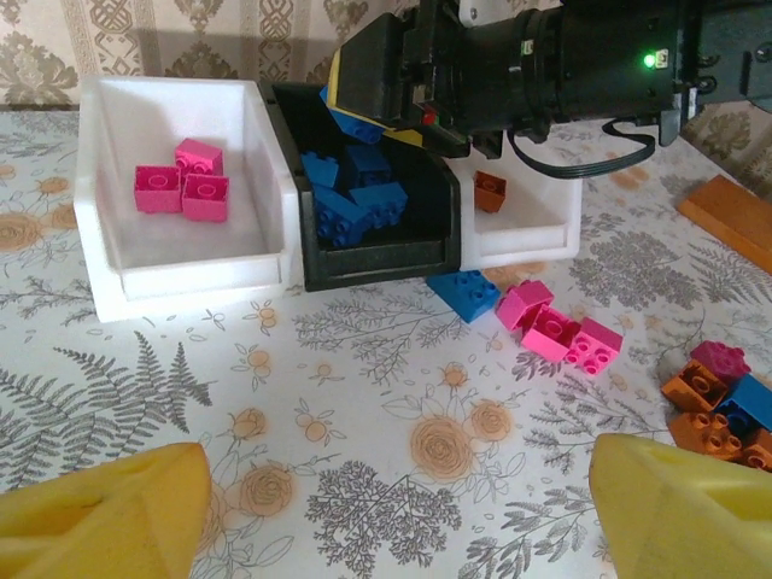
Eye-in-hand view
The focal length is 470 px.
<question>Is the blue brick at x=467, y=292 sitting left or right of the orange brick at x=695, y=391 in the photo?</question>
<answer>Left</answer>
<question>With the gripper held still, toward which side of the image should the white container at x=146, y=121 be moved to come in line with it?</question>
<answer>Right</answer>
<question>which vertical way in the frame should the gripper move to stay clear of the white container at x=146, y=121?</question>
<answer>Down</answer>
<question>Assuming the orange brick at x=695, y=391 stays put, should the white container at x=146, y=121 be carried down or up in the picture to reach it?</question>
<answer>Down</answer>
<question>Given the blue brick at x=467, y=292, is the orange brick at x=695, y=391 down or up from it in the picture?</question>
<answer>Down</answer>
